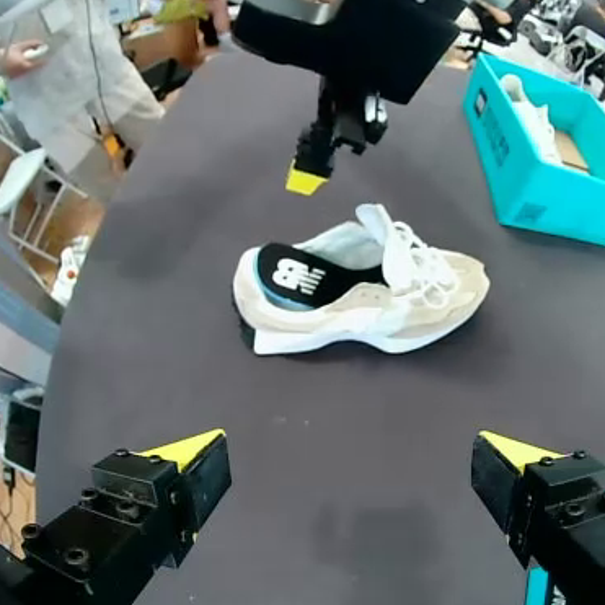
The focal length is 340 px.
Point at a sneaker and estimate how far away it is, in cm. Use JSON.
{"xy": [362, 294], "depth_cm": 30.0}
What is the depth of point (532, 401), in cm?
38.0
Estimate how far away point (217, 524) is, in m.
0.30
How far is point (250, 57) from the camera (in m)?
0.69
